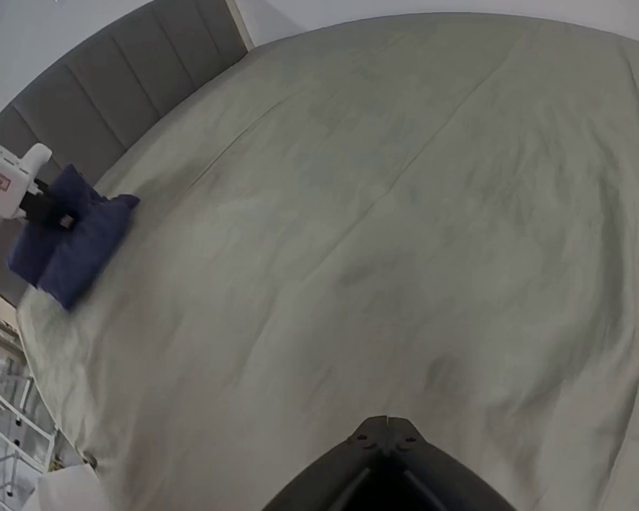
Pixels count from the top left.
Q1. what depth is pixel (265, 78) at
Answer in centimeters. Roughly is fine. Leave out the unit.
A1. 61

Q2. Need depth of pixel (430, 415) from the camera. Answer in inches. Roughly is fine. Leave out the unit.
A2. 5

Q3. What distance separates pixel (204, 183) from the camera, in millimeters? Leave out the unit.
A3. 368

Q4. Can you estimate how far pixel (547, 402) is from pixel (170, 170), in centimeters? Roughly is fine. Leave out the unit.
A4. 53

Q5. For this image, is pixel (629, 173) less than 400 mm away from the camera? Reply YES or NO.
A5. YES

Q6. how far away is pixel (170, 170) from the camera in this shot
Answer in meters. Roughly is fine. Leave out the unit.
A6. 0.45

